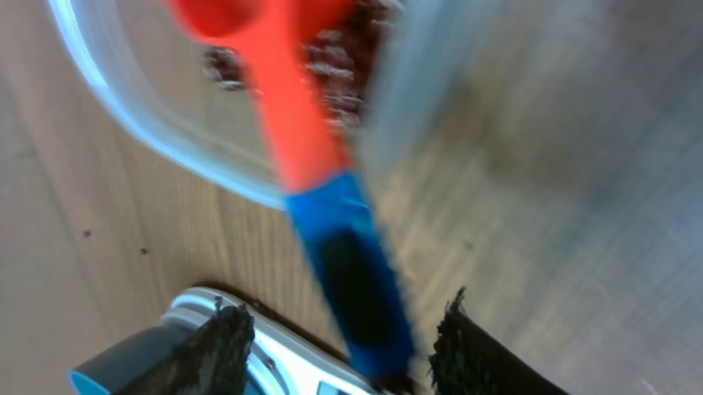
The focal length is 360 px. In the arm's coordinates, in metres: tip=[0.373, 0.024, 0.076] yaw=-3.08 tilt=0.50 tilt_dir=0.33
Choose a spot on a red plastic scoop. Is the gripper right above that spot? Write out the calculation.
Red plastic scoop: at (265, 27)
Going straight down, the gripper lands at: (439, 184)
Gap right in the picture: about -0.031 m
Gap up in the picture: about 0.069 m
Picture right, in the arm's axes = (cos(yaw), sin(yaw)) = (cos(-3.08), sin(-3.08)) = (-0.998, -0.062)
Picture up, in the arm's axes = (-sin(yaw), cos(yaw)) = (0.062, -0.998)
Move = gap right * picture right + gap up * picture up = -0.031 * (-0.998, -0.062) + 0.069 * (0.062, -0.998) = (0.035, -0.067) m
Target = tip + move = (0.373, 0.024) + (0.035, -0.067) = (0.408, -0.043) m
Distance to move = sqrt(0.035^2 + (-0.067)^2) = 0.076 m
Lined up (within 0.02 m)? 0.076 >= 0.02, so no
